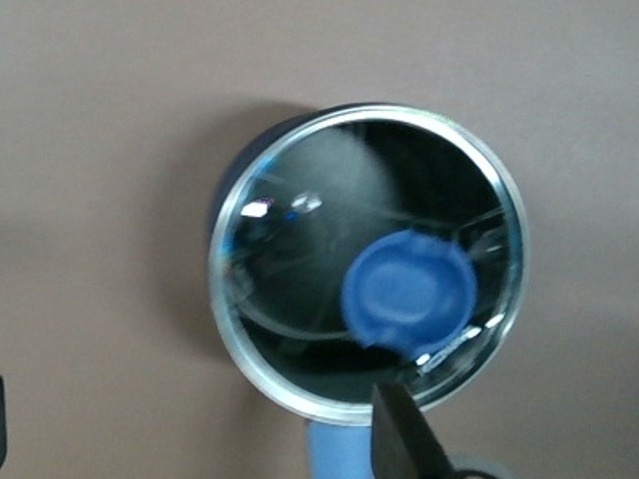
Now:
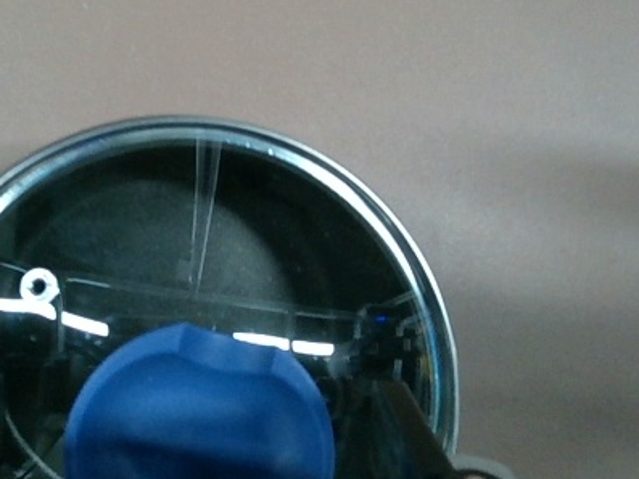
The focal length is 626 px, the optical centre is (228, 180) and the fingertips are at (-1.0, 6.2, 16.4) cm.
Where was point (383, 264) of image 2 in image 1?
[486, 197]
